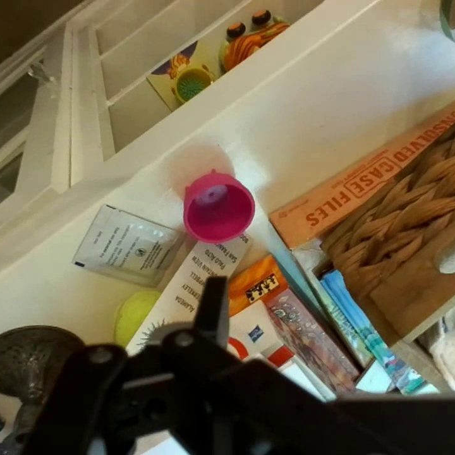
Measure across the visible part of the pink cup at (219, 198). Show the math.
Real size ≈ 5.9 cm
Endpoints: (219, 172), (219, 243)
Size in pixels = 243 - 172 = 71 px
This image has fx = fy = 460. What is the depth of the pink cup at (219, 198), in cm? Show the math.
Distance = focal length * real size / size in pixels = 460 * 5.9 / 71 = 38.2 cm
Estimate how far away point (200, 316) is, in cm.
13.0
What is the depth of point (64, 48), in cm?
92.7
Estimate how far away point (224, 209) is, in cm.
40.2
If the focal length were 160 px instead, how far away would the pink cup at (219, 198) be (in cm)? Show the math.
Distance = focal length * real size / size in pixels = 160 * 5.9 / 71 = 13.3 cm
